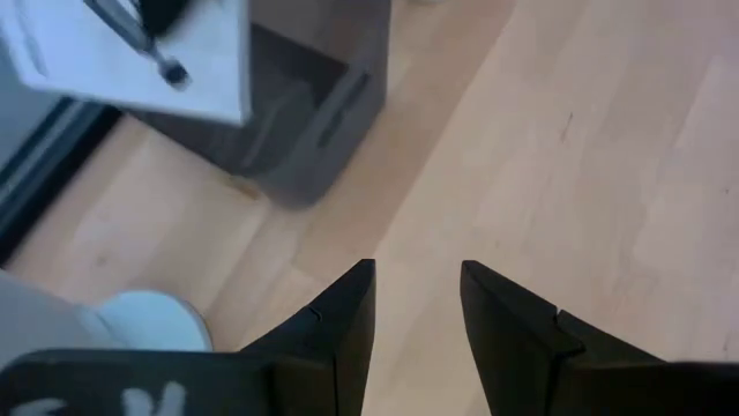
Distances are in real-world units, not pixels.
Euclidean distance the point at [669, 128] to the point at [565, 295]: 0.135 metres
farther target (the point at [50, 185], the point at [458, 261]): The point at [50, 185]
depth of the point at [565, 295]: 0.221 metres
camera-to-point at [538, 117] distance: 0.258 metres
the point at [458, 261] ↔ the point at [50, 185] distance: 0.304 metres
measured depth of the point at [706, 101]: 0.248 metres
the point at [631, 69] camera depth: 0.262 metres
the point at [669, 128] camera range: 0.245 metres
